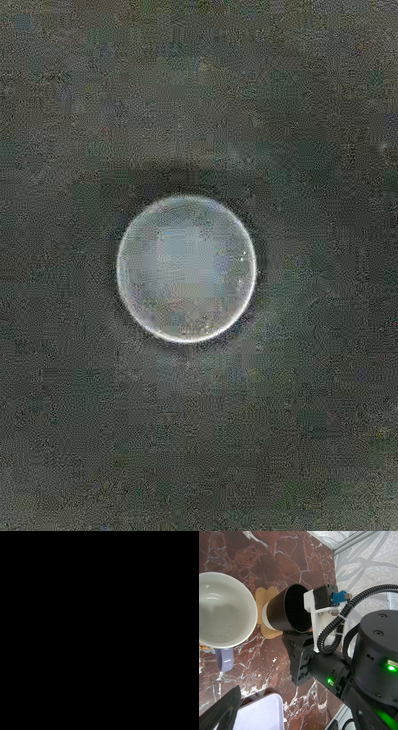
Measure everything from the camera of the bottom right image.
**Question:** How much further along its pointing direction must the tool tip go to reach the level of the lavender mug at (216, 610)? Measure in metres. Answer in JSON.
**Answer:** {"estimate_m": 0.140}

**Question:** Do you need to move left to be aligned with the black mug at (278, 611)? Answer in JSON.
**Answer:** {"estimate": true}

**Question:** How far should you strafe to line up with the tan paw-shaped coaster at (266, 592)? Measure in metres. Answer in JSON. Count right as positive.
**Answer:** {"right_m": -0.066}

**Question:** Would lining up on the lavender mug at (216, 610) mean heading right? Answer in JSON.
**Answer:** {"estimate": false}

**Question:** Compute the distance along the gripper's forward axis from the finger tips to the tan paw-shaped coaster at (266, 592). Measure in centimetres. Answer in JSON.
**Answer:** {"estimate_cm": 23.3}

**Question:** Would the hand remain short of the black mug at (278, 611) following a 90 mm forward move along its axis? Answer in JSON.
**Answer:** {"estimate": true}

